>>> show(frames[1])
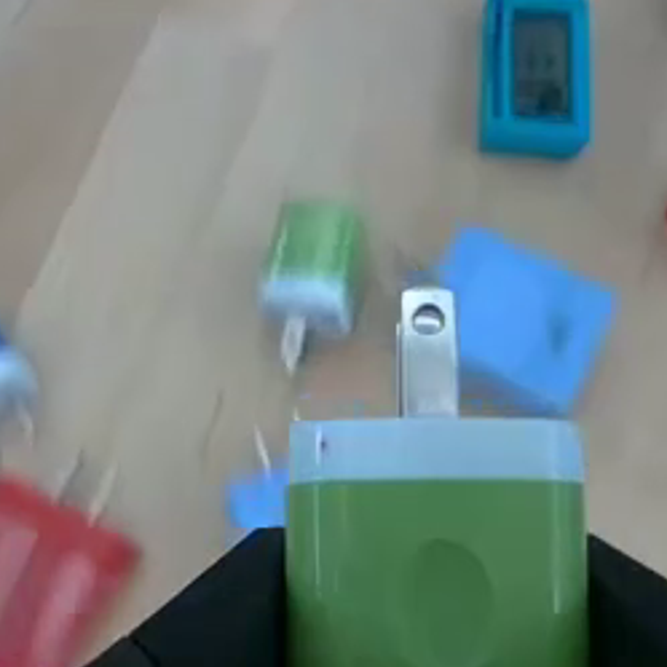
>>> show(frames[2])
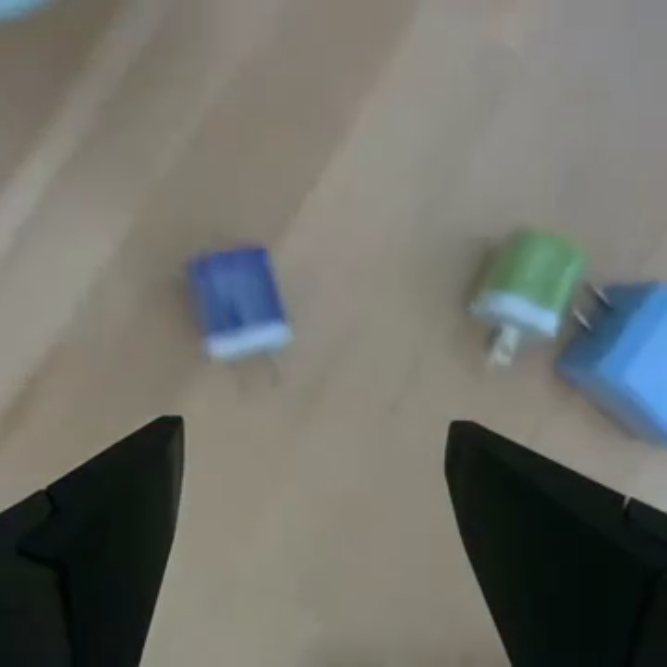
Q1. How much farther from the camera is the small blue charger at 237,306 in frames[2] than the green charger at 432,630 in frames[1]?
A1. 11.7 centimeters.

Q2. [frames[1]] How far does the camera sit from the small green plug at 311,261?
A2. 26.8 centimeters.

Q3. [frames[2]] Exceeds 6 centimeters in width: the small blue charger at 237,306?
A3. No.

